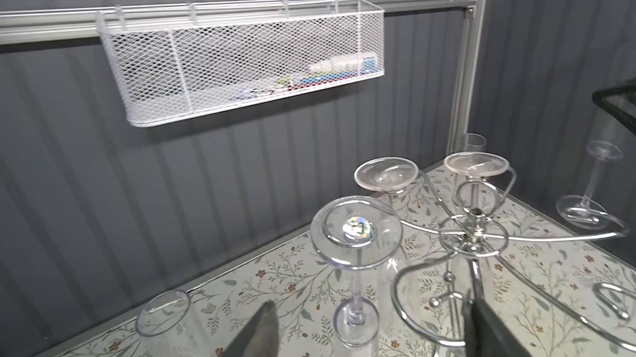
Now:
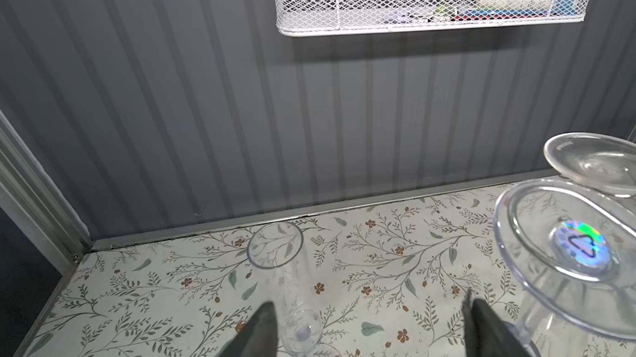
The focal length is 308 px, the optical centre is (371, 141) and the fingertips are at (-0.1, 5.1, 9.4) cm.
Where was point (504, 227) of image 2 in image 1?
[321, 232]
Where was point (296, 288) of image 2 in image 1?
out of view
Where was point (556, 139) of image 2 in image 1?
[362, 167]
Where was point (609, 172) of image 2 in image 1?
[392, 179]
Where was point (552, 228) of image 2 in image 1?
[346, 224]
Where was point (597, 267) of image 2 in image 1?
[364, 237]
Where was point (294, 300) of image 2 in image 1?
out of view
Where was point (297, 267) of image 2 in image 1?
[193, 340]
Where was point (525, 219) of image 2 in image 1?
[332, 225]
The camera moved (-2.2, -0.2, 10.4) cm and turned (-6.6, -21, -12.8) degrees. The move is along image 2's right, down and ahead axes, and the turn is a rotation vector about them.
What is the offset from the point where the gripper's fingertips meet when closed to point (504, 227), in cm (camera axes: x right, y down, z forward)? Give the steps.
Same point in image 1: (321, 232)
Lens distortion: small
With the camera's turn undone = (321, 232) rotated by (6.6, 21, 12.8) degrees = (420, 194)
Parallax in x = 420 - 504 = -84 px
Pixels from centre = 420 - 371 = 49 px
Depth = (focal length * move right - pixels from centre * move ahead) / parallax = (308 * (-2.2) - 49 * 10.4) / (-84) = (-677.6 - 509.6) / (-84) = -1187.2 / (-84) = 14.1 cm
Right of the camera ~ 6.1 cm
Down from the camera ~ 3.7 cm
From the fingertips = (right, down, depth) - fingertips = (6.1, 3.7, 14.1) - (-0.1, 5.1, 9.4) = (6.2, -1.4, 4.7) cm
Would closing now pinch that exact spot? no
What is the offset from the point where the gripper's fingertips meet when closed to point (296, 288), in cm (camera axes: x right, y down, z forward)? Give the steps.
Same point in image 1: out of view, so can't triangulate
Estimated depth ~ 26.9 cm
Right of the camera ~ -6.5 cm
Down from the camera ~ 12.0 cm
From the fingertips = (right, down, depth) - fingertips = (-6.5, 12.0, 26.9) - (-0.1, 5.1, 9.4) = (-6.4, 6.9, 17.5) cm
Would closing now pinch that exact spot? no
